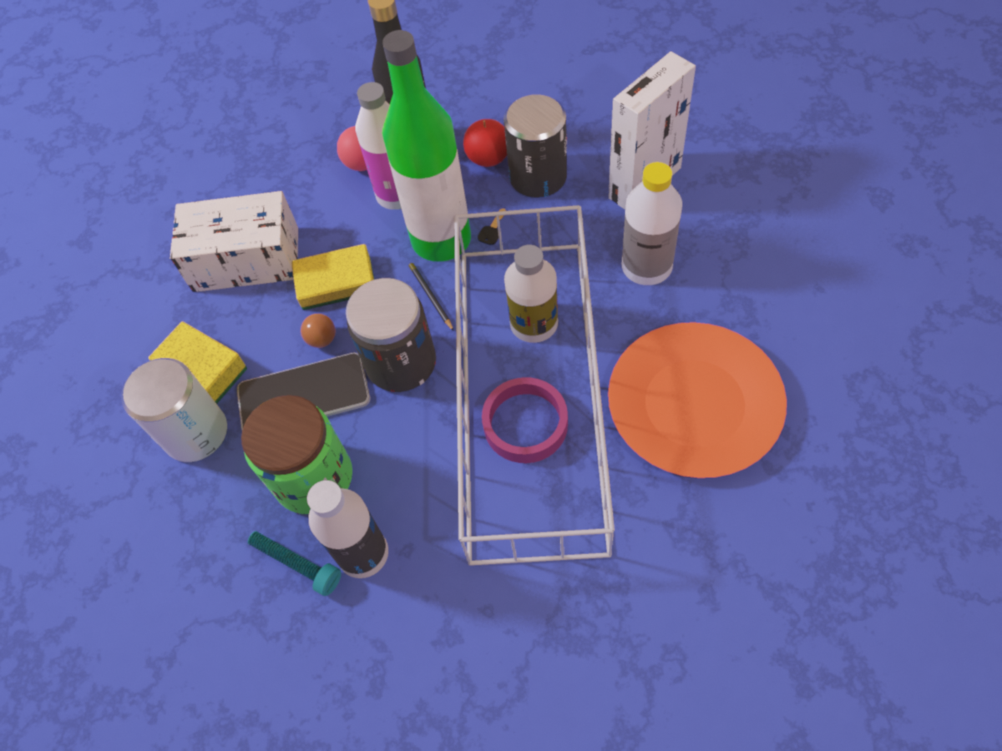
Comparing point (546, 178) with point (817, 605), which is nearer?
point (817, 605)

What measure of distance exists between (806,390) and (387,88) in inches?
23.57

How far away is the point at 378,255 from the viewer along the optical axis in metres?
1.097

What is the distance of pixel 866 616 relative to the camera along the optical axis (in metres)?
0.841

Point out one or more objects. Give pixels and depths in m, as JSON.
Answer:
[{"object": "box", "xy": [235, 241], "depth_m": 1.034}, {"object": "can", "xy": [174, 410], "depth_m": 0.886}]

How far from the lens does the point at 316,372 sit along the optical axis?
1.011 m

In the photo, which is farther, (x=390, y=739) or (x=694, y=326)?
(x=694, y=326)

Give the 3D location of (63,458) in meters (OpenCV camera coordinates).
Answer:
(-0.492, 0.093, 0.991)

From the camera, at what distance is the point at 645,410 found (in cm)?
96.0

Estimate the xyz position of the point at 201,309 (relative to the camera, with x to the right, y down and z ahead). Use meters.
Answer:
(-0.366, -0.080, 1.077)

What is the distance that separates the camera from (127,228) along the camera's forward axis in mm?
1150

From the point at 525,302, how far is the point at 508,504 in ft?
0.707

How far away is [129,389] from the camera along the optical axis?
89.9 cm

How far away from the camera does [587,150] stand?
1.155m

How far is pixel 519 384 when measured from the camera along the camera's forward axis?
3.168ft

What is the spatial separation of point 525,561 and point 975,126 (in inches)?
31.69

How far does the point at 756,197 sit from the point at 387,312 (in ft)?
1.632

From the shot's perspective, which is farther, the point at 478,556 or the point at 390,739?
the point at 478,556
